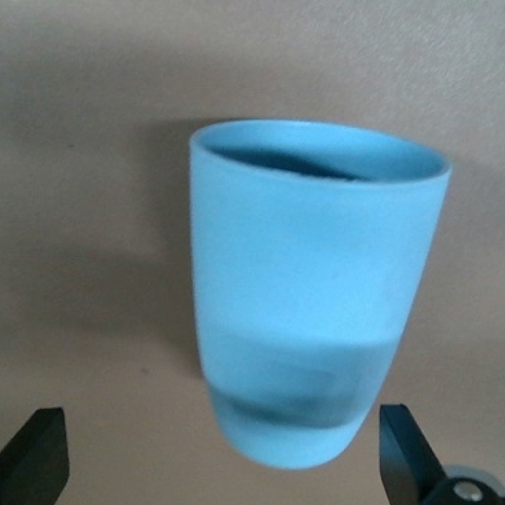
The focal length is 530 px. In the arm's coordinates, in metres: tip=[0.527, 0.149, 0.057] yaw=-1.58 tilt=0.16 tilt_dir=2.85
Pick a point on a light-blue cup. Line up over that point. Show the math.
Light-blue cup: at (315, 215)
Going straight down, the gripper lands at: (227, 395)
Offset right in the image ≈ 0.026 m
Offset up in the image ≈ 0.065 m
Image right, in the arm's axes = (cos(yaw), sin(yaw)) = (cos(-1.58), sin(-1.58)) = (-0.009, -1.000)
Image up, in the arm's axes = (-sin(yaw), cos(yaw)) = (1.000, -0.009)
Move = offset right × image right + offset up × image up = 0.026 × (-0.009, -1.000) + 0.065 × (1.000, -0.009) = (0.065, -0.027) m
New position = tip + move = (0.527, 0.149) + (0.065, -0.027) = (0.592, 0.122) m
Length of the move = √(0.065² + (-0.027)²) = 0.070 m
Lined up to begin with (within 0.02 m)? 0.070 ≥ 0.02, so no
